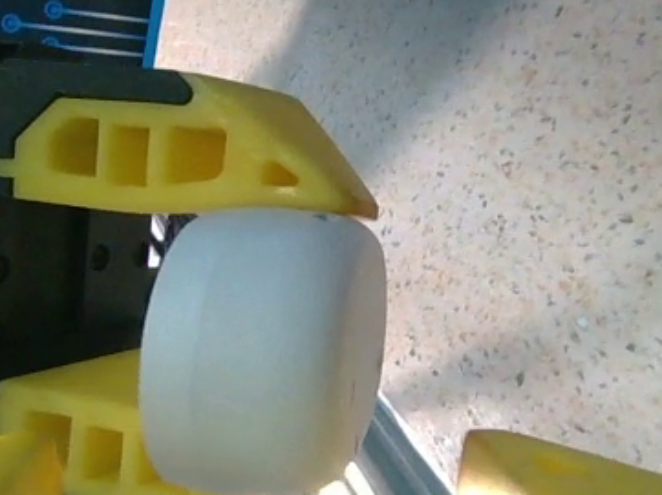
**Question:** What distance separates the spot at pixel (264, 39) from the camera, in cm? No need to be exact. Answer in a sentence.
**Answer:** The spot at pixel (264, 39) appears at a camera distance of 46cm.

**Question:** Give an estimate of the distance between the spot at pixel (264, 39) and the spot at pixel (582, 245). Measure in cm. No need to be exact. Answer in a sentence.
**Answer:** As the crow flies, the spot at pixel (264, 39) to the spot at pixel (582, 245) is 28cm.

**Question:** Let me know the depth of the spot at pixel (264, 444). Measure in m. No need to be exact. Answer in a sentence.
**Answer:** The spot at pixel (264, 444) has a depth from the camera of 0.10m.

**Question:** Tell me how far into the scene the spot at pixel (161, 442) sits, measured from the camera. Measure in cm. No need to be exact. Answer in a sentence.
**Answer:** The camera sees the spot at pixel (161, 442) at a depth of 10cm.

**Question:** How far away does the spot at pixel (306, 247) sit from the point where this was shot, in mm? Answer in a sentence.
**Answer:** Seen from the camera, the spot at pixel (306, 247) lies at a depth of 103mm.

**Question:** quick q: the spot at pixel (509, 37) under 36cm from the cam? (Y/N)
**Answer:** Y.

